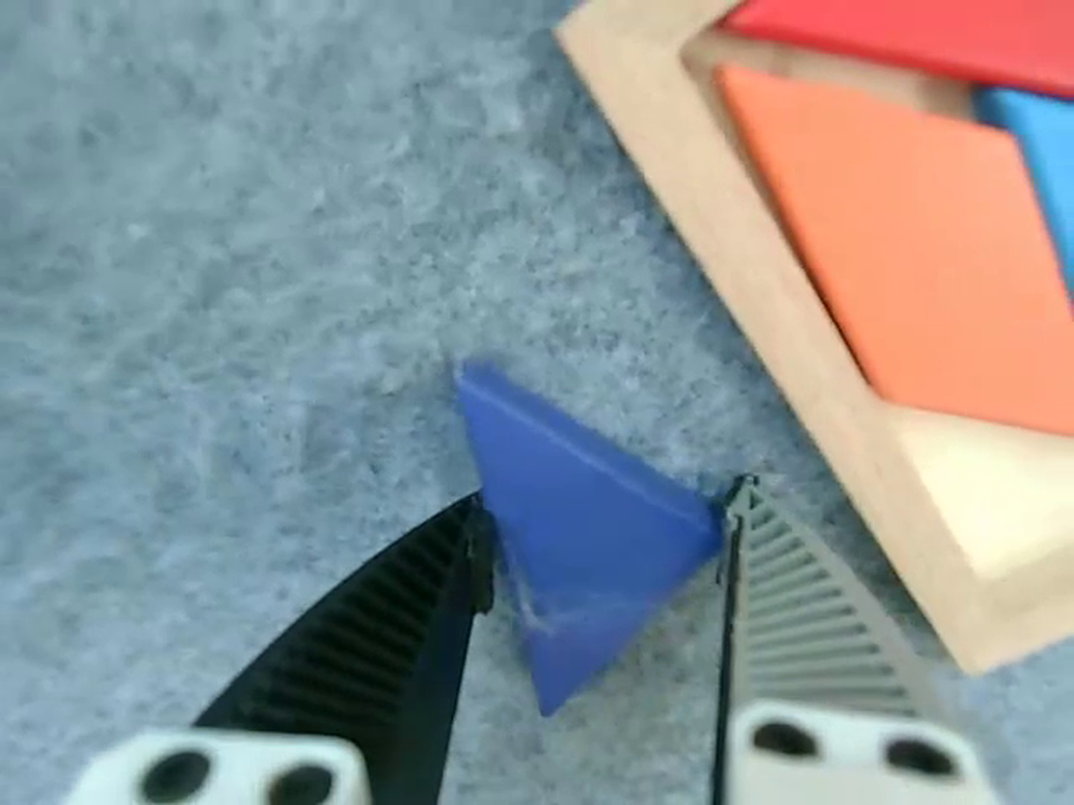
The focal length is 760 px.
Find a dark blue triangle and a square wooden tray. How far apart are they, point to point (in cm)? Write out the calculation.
Dark blue triangle: at (601, 535), depth ≈ 11.4 cm
Square wooden tray: at (964, 502), depth ≈ 11.6 cm
Difference across the image ≈ 5.6 cm
Depth difference = 11.6 - 11.4 = 0.2 cm
Total distance = √(difference across the image² + depth difference²) = √(5.6² + 0.2²) = 5.6 cm
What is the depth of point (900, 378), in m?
0.099
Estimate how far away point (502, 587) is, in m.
0.125
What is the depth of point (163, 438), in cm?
11.3
